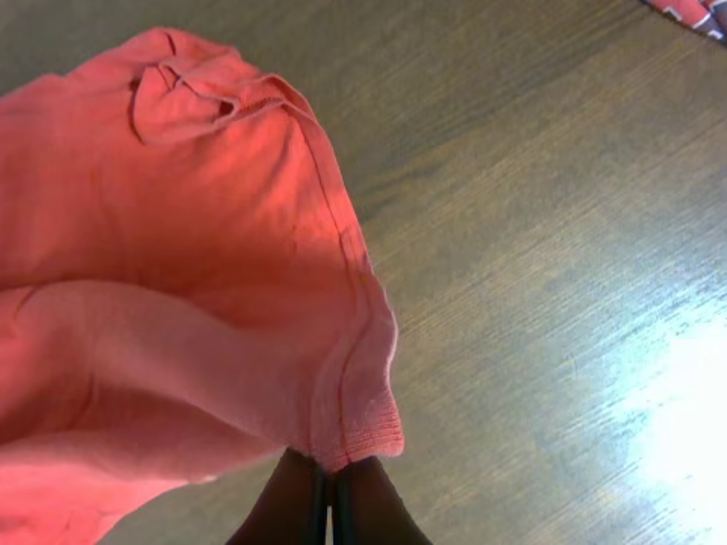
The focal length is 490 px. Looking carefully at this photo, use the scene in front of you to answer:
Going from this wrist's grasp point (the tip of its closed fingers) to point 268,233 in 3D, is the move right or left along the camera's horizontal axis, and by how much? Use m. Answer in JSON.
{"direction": "left", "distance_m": 0.051}

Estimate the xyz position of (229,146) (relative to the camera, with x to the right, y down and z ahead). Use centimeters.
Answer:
(-8.5, -8.0, 30.6)

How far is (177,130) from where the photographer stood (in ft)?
0.997

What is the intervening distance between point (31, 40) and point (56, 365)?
243mm

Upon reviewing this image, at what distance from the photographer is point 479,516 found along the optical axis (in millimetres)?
317

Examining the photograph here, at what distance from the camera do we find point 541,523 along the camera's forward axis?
0.315m

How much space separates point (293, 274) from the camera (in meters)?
0.295

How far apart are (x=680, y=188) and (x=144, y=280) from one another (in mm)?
338

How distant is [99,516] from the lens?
300mm

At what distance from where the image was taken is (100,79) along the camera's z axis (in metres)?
0.308

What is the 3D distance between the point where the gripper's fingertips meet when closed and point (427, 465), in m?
0.247

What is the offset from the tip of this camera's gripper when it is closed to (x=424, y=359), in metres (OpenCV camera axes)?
(0.046, 0.022, 0.226)

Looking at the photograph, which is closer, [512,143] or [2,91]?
[512,143]

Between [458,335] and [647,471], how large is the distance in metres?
0.140

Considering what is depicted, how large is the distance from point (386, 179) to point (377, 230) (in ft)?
0.112

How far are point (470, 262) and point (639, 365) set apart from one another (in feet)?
0.392

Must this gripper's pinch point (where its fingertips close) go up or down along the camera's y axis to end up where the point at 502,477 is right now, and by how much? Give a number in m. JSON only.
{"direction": "down", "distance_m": 0.095}

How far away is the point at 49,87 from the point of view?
30.8cm

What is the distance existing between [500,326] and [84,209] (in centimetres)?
28.1

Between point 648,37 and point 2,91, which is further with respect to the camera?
point 2,91

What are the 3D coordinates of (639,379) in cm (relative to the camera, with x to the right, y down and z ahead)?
(16.9, 6.5, 31.2)

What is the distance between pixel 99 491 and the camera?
0.925ft

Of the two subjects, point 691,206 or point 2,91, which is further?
point 2,91

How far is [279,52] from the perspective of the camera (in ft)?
1.083

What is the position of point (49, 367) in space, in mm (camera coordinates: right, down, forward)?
(-195, 59, 289)
